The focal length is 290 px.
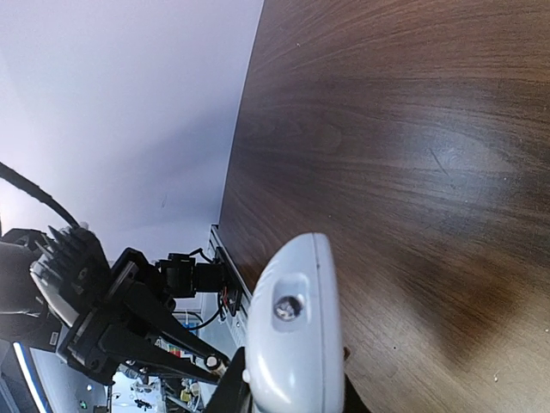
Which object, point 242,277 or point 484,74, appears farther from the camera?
point 242,277

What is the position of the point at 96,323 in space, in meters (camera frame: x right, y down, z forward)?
(-0.117, 0.077, 0.151)

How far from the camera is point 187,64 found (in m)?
0.62

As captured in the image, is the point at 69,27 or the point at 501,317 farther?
the point at 69,27

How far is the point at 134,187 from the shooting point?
2.183 feet

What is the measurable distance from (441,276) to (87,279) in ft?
0.71

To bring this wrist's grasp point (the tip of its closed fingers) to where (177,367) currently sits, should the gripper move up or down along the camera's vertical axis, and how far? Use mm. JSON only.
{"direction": "down", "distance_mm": 44}

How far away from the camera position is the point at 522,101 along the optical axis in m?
0.12

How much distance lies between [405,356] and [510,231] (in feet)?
0.39

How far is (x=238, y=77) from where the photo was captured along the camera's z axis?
0.67 meters

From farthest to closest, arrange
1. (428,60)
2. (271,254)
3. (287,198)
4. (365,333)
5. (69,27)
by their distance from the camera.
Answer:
(69,27) → (271,254) → (287,198) → (365,333) → (428,60)

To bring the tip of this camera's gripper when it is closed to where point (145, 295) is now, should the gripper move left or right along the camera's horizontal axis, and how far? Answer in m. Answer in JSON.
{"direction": "left", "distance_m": 0.090}

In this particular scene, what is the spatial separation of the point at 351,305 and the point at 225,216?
18.20 inches

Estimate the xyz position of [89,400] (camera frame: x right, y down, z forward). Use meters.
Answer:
(-3.938, 4.063, 4.204)

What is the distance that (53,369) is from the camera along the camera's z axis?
3.37 m

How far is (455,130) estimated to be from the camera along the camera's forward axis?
167 millimetres

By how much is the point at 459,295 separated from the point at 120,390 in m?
4.14

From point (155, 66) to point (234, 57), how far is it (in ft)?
0.63

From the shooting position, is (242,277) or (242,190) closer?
(242,277)

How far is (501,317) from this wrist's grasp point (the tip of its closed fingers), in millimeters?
128

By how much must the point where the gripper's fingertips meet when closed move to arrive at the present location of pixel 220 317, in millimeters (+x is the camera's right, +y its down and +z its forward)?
(-136, 201, 532)

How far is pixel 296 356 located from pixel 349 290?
0.22m

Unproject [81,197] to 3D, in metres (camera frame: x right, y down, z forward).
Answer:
(-0.502, -0.018, 0.623)

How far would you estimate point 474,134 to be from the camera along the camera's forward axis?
15.2 centimetres

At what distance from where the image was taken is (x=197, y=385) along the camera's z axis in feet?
5.09

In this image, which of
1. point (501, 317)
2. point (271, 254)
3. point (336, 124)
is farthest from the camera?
point (271, 254)

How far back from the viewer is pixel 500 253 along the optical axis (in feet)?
0.43
